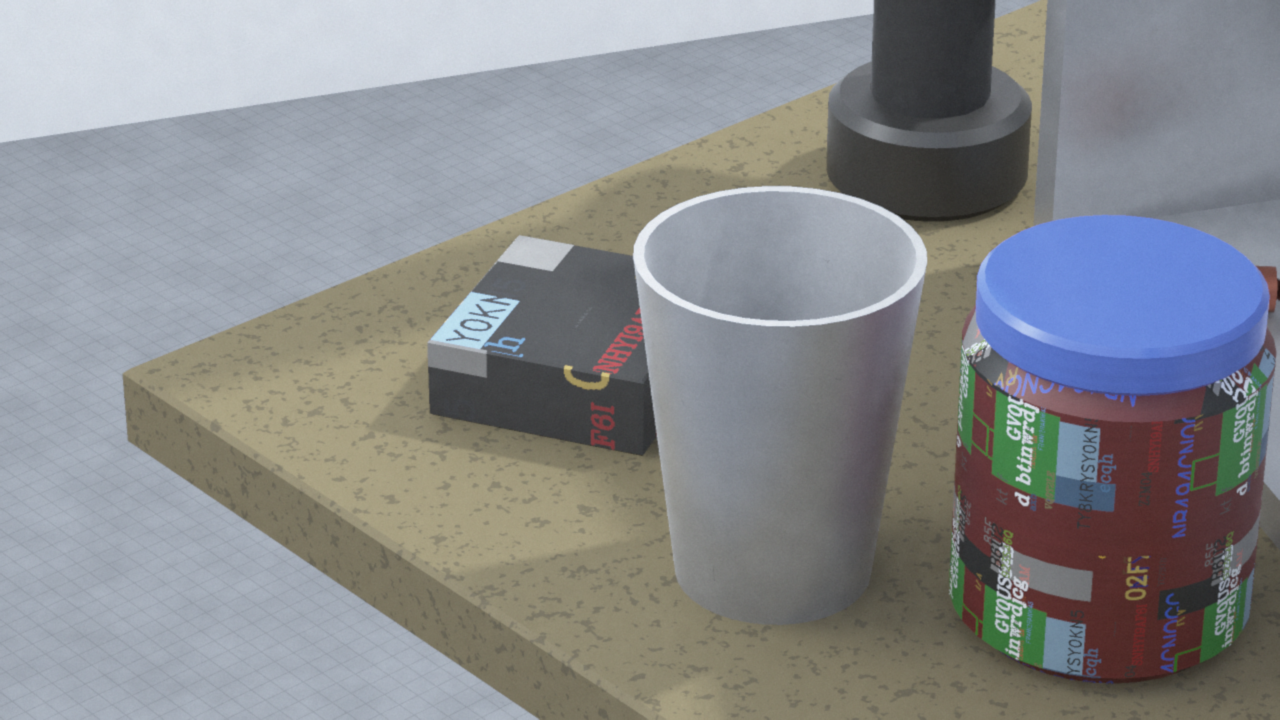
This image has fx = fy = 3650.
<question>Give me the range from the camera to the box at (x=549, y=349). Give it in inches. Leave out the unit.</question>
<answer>45.5</answer>
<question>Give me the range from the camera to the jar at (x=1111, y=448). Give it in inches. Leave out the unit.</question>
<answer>39.3</answer>
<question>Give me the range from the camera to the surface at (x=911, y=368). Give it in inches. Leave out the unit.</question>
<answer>47.3</answer>
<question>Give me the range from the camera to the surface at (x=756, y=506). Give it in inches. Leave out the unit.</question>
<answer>41.2</answer>
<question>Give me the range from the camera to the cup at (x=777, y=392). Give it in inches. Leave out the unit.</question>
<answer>40.2</answer>
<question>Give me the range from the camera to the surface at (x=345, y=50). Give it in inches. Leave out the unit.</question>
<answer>138.0</answer>
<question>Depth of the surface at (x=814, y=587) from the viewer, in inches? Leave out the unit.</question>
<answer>41.9</answer>
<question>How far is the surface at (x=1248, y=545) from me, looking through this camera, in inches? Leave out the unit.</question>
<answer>41.0</answer>
